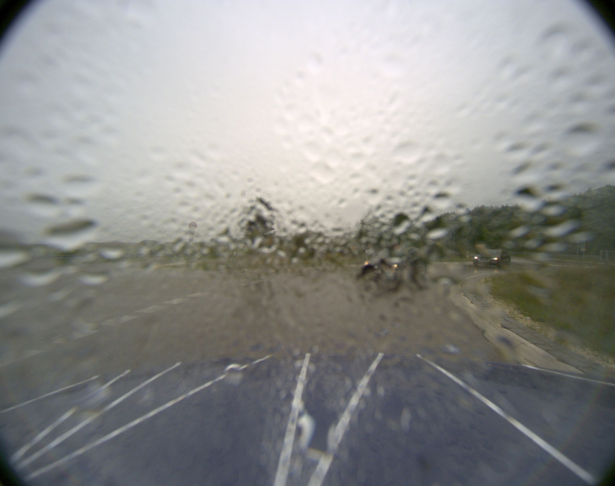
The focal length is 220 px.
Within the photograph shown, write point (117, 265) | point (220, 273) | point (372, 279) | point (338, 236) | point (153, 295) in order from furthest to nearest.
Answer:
point (338, 236), point (117, 265), point (220, 273), point (372, 279), point (153, 295)

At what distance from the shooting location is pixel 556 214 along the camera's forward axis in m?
42.0

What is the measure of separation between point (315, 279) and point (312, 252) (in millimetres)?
10348

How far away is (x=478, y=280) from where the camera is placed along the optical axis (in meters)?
9.19

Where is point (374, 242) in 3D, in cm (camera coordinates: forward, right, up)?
(2381, 725, 29)

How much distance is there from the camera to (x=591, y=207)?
35.4m

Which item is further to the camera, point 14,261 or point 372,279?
point 14,261

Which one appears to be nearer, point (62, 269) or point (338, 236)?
point (62, 269)

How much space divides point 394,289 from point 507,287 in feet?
11.2

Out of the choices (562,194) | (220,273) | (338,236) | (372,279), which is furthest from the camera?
(562,194)

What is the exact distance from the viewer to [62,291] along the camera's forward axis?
8253 mm

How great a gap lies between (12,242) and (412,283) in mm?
29383

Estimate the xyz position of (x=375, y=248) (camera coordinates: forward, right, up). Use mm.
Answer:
(25196, 7722, -387)

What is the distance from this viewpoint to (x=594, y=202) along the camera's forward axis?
114ft

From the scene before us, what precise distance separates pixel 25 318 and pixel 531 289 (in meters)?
12.4

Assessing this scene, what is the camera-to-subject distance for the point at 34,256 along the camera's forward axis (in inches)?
739

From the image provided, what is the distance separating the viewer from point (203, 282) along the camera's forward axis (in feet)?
32.5

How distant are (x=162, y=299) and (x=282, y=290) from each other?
12.6 ft

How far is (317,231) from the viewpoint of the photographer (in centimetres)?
2494

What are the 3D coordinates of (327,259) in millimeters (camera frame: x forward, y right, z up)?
(19564, 1705, -1286)

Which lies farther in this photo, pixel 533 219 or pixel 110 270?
pixel 533 219

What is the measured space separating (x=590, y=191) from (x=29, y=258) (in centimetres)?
7096

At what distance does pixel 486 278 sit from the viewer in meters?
9.86
